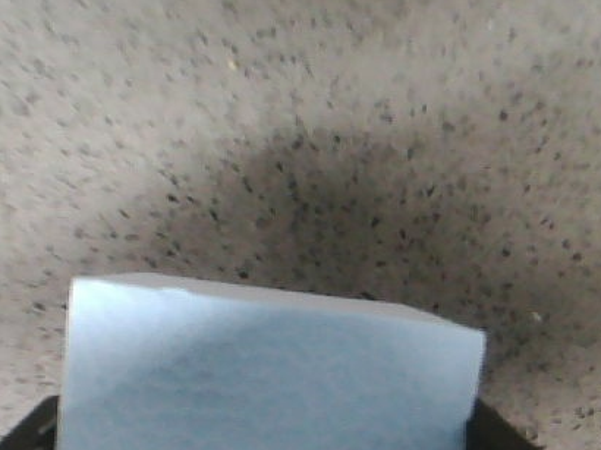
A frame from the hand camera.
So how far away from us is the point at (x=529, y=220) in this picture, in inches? The depth is 8 inches.
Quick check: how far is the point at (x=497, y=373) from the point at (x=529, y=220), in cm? Somewhere around 4 centimeters.
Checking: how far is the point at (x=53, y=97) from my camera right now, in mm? Roughly 189 millimeters.
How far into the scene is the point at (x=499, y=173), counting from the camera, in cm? Approximately 20 centimeters.
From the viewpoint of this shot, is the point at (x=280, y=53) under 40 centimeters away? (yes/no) yes
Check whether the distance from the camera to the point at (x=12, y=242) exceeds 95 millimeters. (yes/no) yes
